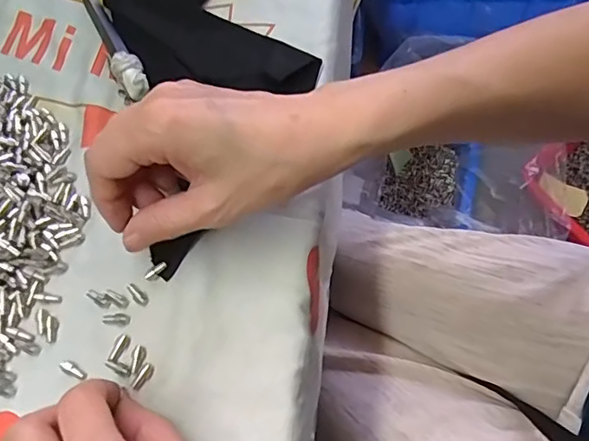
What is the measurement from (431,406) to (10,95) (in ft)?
1.277

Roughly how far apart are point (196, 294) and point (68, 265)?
73 millimetres

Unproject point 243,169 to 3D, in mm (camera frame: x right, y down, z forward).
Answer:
(-21, -21, 220)

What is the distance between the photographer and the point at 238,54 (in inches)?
12.43

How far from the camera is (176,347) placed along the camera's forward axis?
0.258 meters

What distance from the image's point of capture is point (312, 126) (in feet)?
0.729

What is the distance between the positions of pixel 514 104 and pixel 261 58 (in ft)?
0.483

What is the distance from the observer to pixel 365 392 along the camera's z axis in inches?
18.17

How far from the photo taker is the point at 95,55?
324 mm

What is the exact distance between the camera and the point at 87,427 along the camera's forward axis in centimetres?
19.5

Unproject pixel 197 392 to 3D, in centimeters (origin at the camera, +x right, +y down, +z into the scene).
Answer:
(-4.6, 8.2, 24.8)

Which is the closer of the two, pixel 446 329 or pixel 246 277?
pixel 246 277

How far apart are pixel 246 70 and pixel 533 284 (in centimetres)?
28.5

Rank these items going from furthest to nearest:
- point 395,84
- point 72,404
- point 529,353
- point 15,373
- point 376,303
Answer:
1. point 376,303
2. point 529,353
3. point 15,373
4. point 395,84
5. point 72,404

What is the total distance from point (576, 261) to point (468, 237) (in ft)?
0.286

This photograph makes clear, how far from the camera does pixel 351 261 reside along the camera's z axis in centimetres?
48.5

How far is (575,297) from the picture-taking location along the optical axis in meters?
0.405

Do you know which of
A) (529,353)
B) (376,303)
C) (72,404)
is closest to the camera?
(72,404)

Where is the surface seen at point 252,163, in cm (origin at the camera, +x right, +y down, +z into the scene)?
(-1.8, -2.4, 21.9)

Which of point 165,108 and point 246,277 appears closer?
point 165,108

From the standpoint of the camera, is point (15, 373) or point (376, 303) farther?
point (376, 303)

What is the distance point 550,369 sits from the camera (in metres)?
0.415

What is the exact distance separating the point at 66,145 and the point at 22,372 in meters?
0.129
